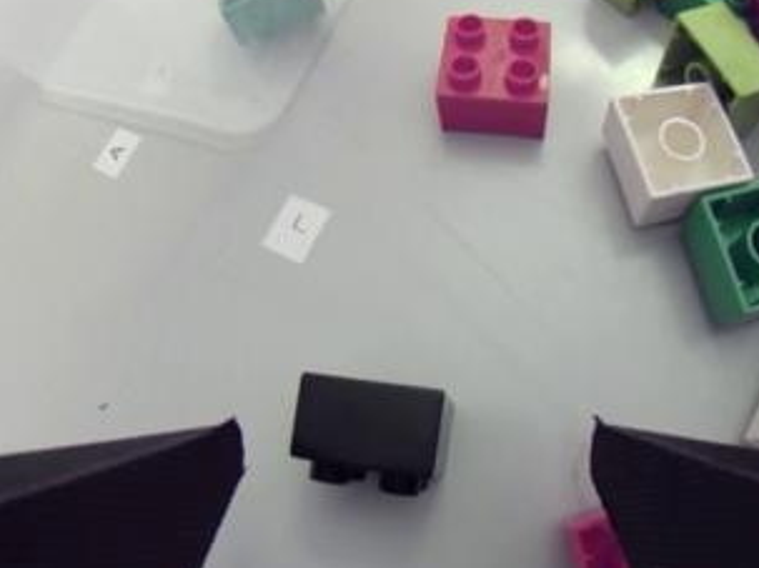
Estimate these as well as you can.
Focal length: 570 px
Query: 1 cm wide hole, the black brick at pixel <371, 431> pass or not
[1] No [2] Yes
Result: [1]
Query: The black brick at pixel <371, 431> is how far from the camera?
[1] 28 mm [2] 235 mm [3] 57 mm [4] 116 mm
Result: [4]
